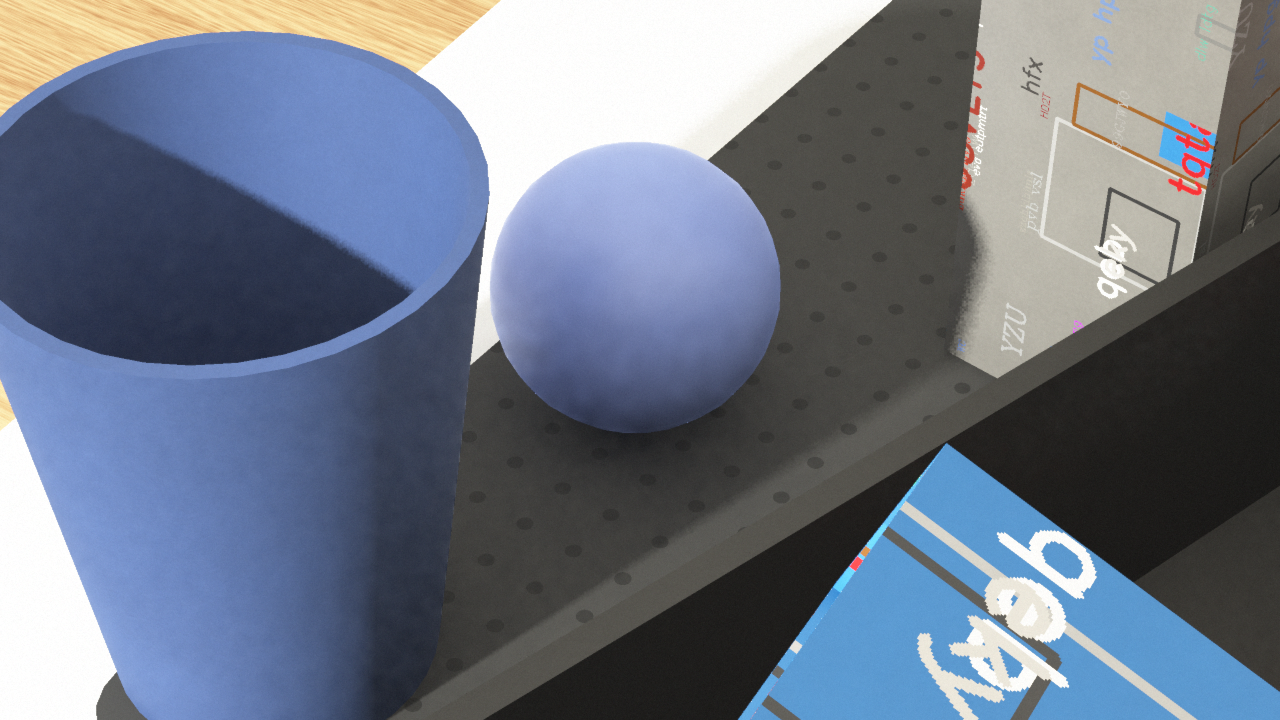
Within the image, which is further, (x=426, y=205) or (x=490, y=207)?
(x=490, y=207)

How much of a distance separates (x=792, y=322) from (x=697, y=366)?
6.0cm

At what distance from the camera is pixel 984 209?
0.538m

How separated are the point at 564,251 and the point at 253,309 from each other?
0.192 ft

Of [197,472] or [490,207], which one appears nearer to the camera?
[197,472]

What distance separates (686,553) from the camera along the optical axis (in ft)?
1.732

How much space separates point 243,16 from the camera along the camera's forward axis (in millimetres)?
1714

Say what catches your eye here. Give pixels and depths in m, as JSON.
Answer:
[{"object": "cup", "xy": [264, 467], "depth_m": 0.428}]

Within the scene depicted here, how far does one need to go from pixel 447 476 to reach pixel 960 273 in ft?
0.438

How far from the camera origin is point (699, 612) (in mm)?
424

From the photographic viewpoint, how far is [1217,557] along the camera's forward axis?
0.523 m

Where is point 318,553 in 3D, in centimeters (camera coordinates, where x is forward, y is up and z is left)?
(44.9, -3.1, 5.2)

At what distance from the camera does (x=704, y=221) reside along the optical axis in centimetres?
51.8

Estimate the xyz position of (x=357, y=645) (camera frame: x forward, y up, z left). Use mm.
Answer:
(474, -49, 48)

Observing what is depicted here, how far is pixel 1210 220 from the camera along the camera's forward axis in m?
0.506

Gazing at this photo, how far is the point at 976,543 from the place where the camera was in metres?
0.322

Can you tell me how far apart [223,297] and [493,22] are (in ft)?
0.564
